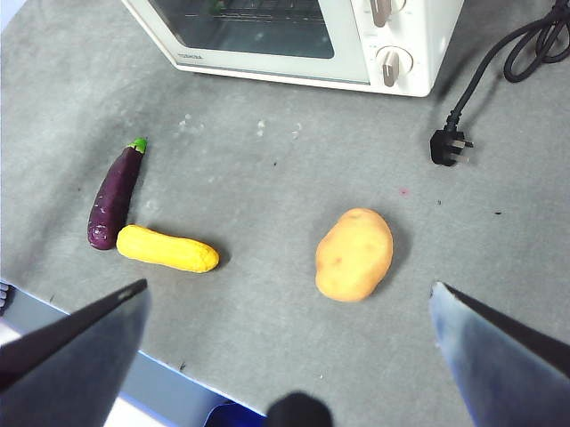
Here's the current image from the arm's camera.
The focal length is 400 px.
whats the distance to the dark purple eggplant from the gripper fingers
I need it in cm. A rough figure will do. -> 44 cm
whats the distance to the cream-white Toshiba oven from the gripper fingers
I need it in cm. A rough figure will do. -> 36 cm
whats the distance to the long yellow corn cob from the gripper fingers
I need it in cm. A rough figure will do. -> 34 cm
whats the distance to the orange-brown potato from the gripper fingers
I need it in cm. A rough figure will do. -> 23 cm
